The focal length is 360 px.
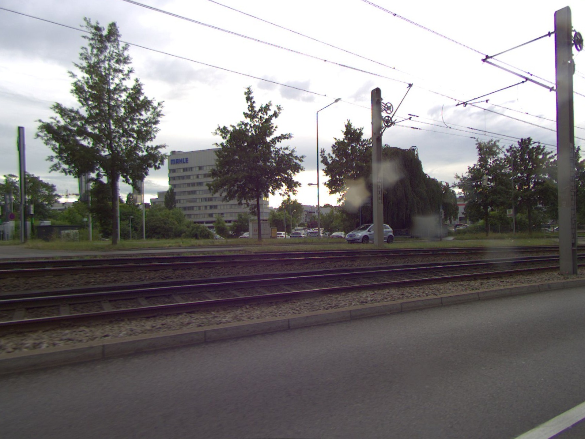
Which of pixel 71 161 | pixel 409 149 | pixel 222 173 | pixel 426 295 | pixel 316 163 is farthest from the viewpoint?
pixel 409 149

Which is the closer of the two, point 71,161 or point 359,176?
point 71,161

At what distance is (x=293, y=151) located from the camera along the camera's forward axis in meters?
29.3

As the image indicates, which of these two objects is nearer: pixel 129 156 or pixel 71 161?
pixel 71 161

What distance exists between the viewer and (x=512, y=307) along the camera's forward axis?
21.2ft

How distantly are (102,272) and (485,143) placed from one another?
4640 cm

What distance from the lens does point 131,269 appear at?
28.2ft

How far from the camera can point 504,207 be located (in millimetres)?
48215

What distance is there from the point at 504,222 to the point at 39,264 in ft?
206

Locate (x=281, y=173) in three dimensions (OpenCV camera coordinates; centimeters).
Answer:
(-88, -354, 2914)

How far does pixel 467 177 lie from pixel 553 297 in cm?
4006

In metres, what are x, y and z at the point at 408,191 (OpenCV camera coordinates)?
(11.85, -2.73, 37.15)

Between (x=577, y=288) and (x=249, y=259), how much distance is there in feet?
26.8

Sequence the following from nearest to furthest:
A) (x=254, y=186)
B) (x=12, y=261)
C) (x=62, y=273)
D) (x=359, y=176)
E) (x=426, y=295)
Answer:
(x=426, y=295), (x=62, y=273), (x=12, y=261), (x=254, y=186), (x=359, y=176)

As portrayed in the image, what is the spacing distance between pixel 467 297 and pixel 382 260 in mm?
5470

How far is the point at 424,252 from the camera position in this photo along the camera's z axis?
585 inches

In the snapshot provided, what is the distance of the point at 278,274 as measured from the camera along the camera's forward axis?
969cm

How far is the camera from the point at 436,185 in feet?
125

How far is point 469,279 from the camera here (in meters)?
8.98

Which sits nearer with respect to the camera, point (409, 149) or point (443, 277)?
point (443, 277)

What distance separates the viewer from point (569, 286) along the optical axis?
28.7 ft

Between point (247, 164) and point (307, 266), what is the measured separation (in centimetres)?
1706

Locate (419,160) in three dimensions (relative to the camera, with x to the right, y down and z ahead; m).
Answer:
(13.70, -6.14, 39.11)
